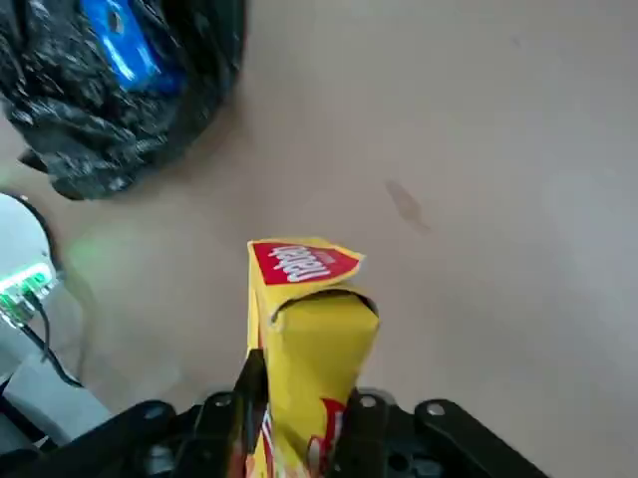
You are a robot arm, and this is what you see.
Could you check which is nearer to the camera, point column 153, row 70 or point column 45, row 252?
Point column 153, row 70
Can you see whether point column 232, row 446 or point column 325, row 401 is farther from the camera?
Point column 325, row 401
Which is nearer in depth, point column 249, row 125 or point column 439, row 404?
Point column 439, row 404
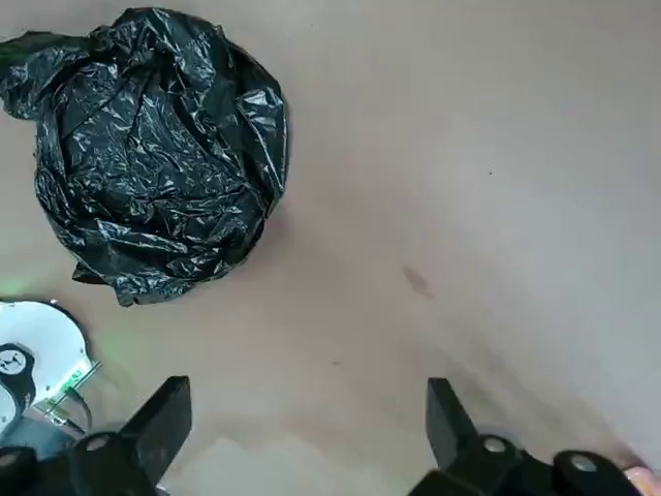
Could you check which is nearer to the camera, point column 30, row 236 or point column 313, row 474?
Point column 30, row 236
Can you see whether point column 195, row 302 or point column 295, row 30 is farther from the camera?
Point column 195, row 302
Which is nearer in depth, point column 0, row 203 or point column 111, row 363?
Point column 0, row 203
